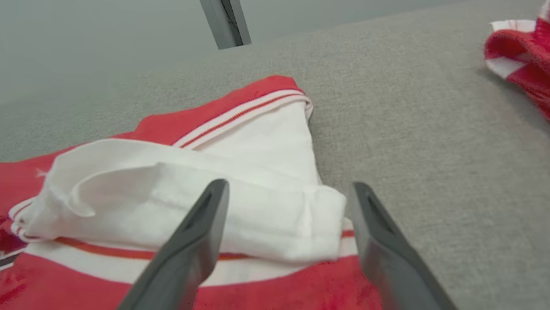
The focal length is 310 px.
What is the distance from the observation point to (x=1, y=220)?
15.6cm

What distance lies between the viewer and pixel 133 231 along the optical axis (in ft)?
0.426

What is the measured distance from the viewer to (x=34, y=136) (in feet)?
0.973

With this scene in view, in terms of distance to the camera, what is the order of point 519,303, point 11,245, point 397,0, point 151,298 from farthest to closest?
point 397,0, point 11,245, point 519,303, point 151,298

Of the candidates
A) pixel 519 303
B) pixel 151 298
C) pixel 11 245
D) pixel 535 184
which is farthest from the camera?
pixel 11 245

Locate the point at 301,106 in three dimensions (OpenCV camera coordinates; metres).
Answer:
(0.014, -0.026, 0.166)

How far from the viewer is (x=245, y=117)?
166mm

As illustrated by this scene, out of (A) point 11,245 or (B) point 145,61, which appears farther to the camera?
(B) point 145,61

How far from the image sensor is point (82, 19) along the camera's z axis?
620 mm

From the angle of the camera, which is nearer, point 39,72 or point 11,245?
point 11,245

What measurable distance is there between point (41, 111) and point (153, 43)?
35.0 centimetres

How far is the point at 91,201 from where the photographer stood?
0.129 meters

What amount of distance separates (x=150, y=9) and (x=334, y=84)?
527mm

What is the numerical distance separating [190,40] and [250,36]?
0.399 feet

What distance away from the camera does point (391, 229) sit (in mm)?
83

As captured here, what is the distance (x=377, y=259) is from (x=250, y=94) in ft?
0.422

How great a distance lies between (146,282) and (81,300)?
8.4 cm

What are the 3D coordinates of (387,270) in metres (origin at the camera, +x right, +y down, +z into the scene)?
(0.027, 0.028, 0.073)

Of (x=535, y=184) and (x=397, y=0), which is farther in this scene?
(x=397, y=0)

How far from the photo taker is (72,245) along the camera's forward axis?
14.5 centimetres

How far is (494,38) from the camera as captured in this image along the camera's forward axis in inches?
7.07

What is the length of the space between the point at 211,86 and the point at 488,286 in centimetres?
23.7

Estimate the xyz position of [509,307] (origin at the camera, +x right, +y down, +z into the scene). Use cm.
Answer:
(8.0, 5.2, 9.7)
